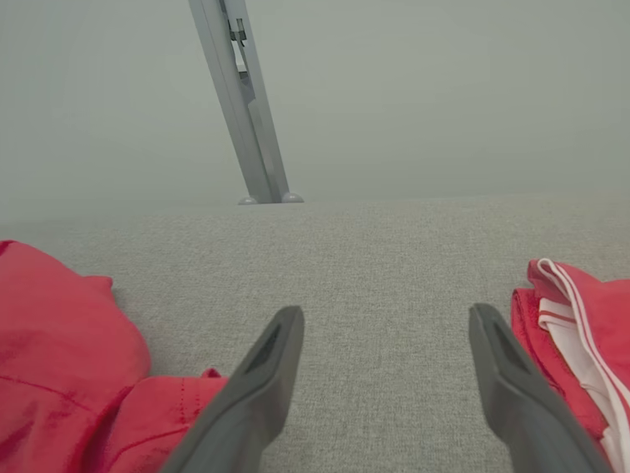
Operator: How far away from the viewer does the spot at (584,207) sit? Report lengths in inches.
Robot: Looks like 13.6 inches.
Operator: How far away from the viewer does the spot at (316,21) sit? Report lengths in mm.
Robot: The depth is 580 millimeters.
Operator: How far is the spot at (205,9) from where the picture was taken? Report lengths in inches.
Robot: Roughly 23.8 inches from the viewpoint.
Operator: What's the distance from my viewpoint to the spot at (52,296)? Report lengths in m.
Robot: The spot at (52,296) sits about 0.227 meters away.
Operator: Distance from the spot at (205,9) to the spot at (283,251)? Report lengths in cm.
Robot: Approximately 43.7 centimeters.
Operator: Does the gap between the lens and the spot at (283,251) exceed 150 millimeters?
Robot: yes
